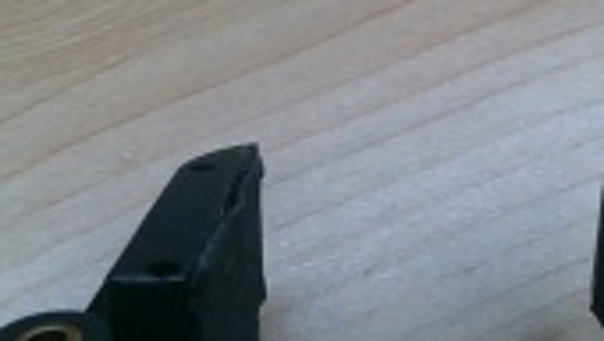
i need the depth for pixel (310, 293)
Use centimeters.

11.6 centimeters

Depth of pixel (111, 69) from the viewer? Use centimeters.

13.9 centimeters

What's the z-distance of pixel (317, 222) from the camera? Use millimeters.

123 millimeters

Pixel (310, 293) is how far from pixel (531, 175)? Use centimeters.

4.2 centimeters

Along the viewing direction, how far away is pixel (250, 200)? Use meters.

0.092 meters

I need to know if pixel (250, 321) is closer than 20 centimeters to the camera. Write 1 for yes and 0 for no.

1

